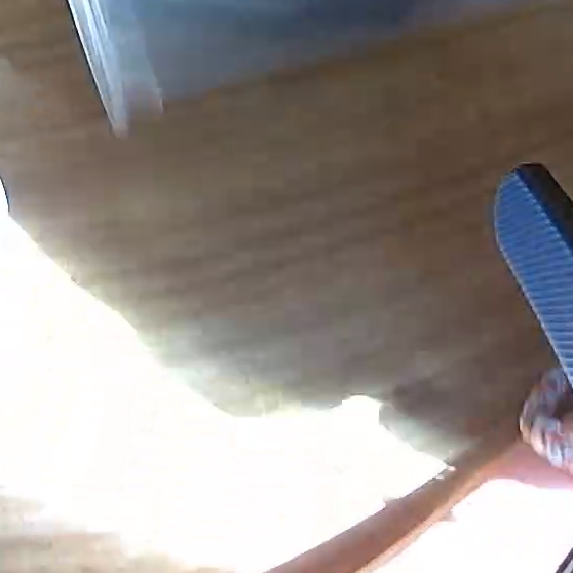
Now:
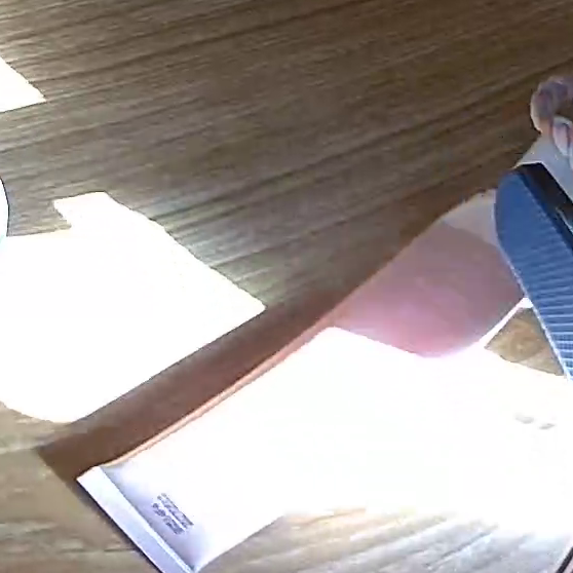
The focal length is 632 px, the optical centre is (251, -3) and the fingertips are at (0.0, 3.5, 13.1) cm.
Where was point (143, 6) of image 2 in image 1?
[230, 215]
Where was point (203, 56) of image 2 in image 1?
[294, 273]
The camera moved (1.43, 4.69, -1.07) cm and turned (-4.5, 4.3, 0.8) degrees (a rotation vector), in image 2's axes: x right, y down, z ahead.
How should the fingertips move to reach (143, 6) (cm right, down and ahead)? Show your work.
In image 1: (230, 215)
Lens distortion: small
Without the rotation = (230, 215) rotated by (4.5, -4.3, -0.8) degrees = (186, 162)
Disparity in y = 162 - 6 = 156 px
Pixels from centre = 162 - (-3) = 165 px
Depth = (focal length * move down - pixels from centre * move ahead) / disparity = (632 * 4.69 - 165 * (-1.07)) / 156 = (2964.08 - (-176.55)) / 156 = 3140.63 / 156 = 20.1 cm
Right of the camera = (x - centre x) * depth / focal length = (143 - 251) * 20.1 / 632 = -3.4 cm
Down from the camera = (y - centre y) * depth / focal length = (6 - (-3)) * 20.1 / 632 = 0.3 cm
From the fingertips = (right, down, depth) - fingertips = (-3.4, 0.3, 20.1) - (0.0, 3.5, 13.1) = (-3.4, -3.2, 7.0) cm
If I closed now, would that point be between the fingertips? no
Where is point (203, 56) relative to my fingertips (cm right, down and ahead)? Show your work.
In image 1: (294, 273)
Lens distortion: too large to triangulate
Estimated depth ≈ 18.2 cm
Right of the camera = (x - centre x) * depth / focal length = (203 - 251) * 18.2 / 632 = -1.4 cm
Down from the camera = (y - centre y) * depth / focal length = (56 - (-3)) * 18.2 / 632 = 1.7 cm
From the fingertips = (right, down, depth) - fingertips = (-1.4, 1.7, 18.2) - (0.0, 3.5, 13.1) = (-1.4, -1.8, 5.1) cm
If I closed now, would that point be between the fingertips? no
